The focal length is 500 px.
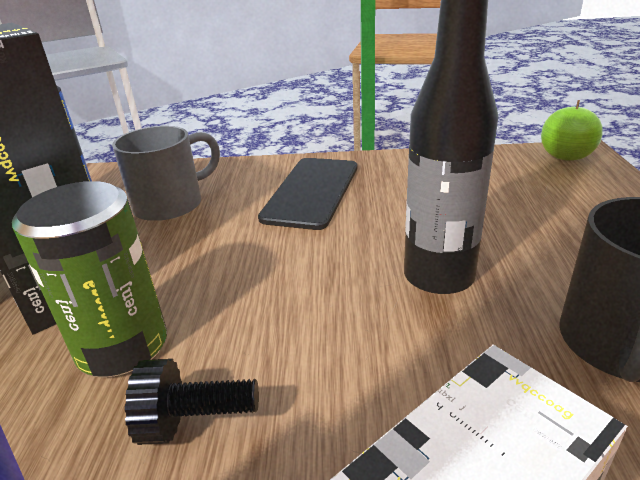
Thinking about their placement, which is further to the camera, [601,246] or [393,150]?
[393,150]

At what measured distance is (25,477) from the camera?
0.935 ft

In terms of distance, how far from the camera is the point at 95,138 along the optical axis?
2.615 m

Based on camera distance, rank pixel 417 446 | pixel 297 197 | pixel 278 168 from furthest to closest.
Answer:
1. pixel 278 168
2. pixel 297 197
3. pixel 417 446

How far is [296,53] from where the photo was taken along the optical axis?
3344 mm

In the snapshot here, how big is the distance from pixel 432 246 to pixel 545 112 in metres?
2.529

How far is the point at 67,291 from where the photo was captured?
30.0cm

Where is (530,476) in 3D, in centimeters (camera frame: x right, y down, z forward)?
(7.9, 8.8, 18.6)

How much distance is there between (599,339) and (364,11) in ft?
5.110

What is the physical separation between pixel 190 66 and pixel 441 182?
9.795 ft

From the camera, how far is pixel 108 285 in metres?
0.306

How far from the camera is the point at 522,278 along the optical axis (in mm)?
412

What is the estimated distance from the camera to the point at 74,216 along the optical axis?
0.288 metres

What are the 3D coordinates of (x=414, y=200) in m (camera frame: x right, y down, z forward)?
(0.071, -0.030, 0.373)

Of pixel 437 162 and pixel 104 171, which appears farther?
pixel 104 171

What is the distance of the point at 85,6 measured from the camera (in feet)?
7.279

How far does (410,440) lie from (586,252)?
18.8 cm
